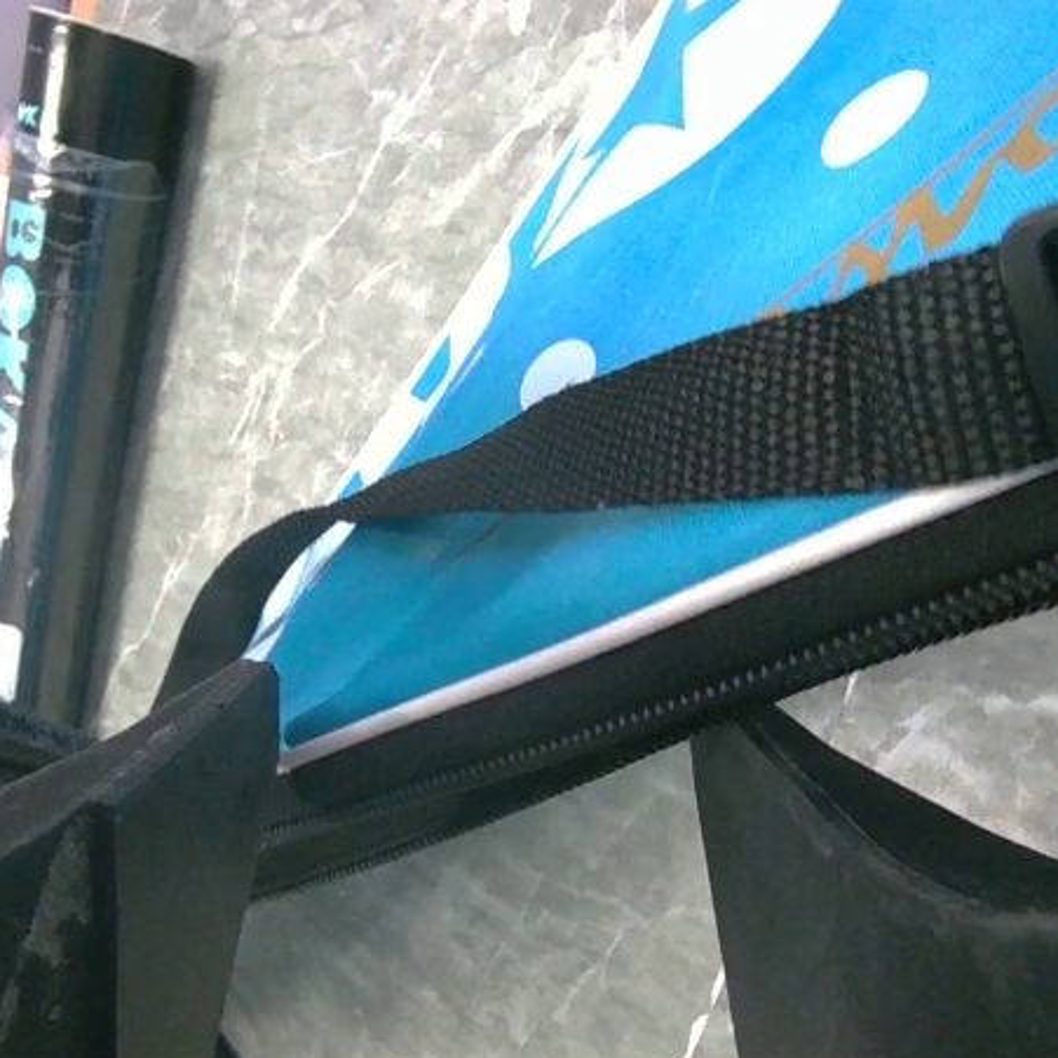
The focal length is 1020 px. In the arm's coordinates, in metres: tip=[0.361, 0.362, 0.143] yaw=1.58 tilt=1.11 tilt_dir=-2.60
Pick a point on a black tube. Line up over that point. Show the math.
Black tube: at (59, 355)
Where the gripper would land: (481, 686)
Gap right in the image ≈ -0.359 m
Gap up in the image ≈ 0.114 m
Image right, in the arm's axes = (cos(yaw), sin(yaw)) = (cos(1.58), sin(1.58)) = (-0.009, 1.000)
Image up, in the arm's axes = (-sin(yaw), cos(yaw)) = (-1.000, -0.009)
Move = gap right × image right + gap up × image up = -0.359 × (-0.009, 1.000) + 0.114 × (-1.000, -0.009) = (-0.111, -0.360) m
Goal = tip + move = (0.361, 0.362) + (-0.111, -0.360) = (0.250, 0.002) m
Length of the move = √((-0.111)² + (-0.360)²) = 0.377 m
Already lined up (within 0.02 m)? 0.377 ≥ 0.02, so no
